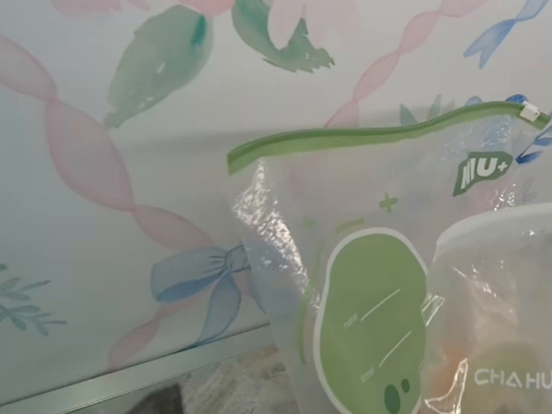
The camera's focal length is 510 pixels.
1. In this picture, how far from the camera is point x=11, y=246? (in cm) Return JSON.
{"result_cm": 40.3}
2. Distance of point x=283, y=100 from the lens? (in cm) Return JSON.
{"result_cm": 39.7}
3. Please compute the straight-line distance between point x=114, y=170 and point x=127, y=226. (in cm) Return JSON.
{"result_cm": 4.9}
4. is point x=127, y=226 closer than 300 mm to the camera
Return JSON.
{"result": false}
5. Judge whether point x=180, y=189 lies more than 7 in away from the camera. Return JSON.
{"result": true}
